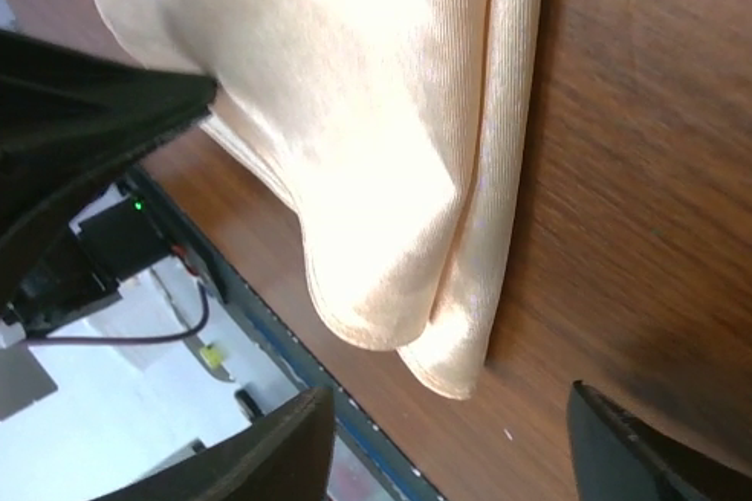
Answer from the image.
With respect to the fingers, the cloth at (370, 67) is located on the left.
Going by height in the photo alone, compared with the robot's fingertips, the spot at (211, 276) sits higher.
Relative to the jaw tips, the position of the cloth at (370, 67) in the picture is higher.
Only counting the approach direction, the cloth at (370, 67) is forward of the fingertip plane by 6 centimeters.
